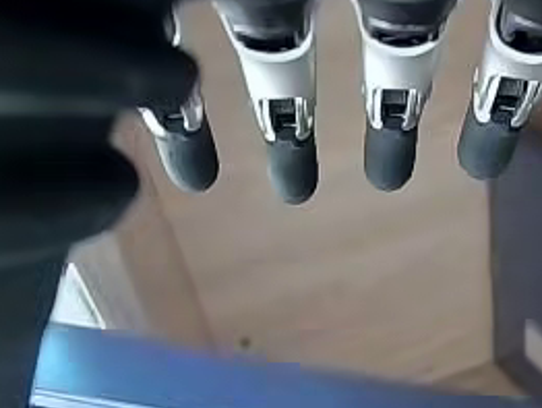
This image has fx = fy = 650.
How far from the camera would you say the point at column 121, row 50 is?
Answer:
6.3 centimeters
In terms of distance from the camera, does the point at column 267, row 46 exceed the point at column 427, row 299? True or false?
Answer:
false
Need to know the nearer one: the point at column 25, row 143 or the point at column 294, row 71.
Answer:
the point at column 25, row 143
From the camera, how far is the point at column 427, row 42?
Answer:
14.7 centimeters
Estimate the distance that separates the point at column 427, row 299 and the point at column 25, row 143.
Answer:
66.3 centimeters
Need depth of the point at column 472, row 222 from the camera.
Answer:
65.8 centimeters
